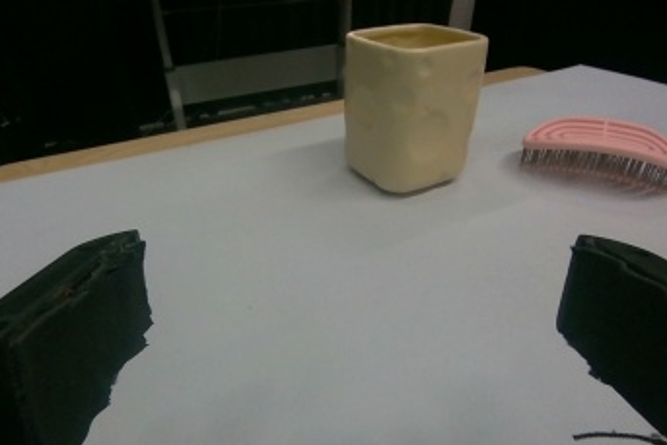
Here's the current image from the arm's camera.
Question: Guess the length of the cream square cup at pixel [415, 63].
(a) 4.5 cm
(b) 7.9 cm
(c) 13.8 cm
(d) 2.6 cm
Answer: (c)

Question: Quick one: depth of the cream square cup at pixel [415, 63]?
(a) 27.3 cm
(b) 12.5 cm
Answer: (a)

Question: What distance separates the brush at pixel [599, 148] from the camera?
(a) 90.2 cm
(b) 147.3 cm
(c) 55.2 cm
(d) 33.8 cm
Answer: (d)

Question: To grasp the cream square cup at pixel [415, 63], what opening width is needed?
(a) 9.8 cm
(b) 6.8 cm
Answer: (a)

